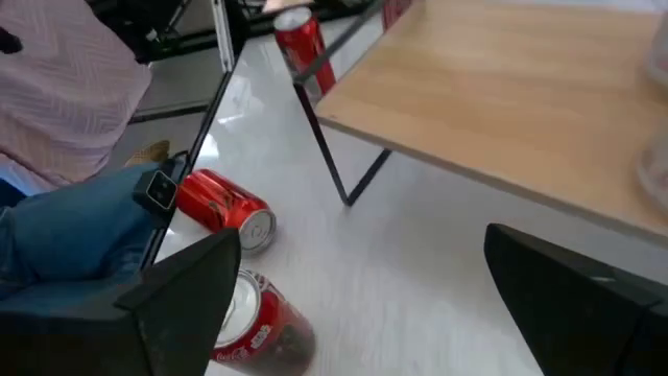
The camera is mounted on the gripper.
- sideways move to the red Coke can seen at (300, 42) (centimeters): 5.8 left
- the red Coke can seen at (300, 42) depth value (centimeters): 46.5
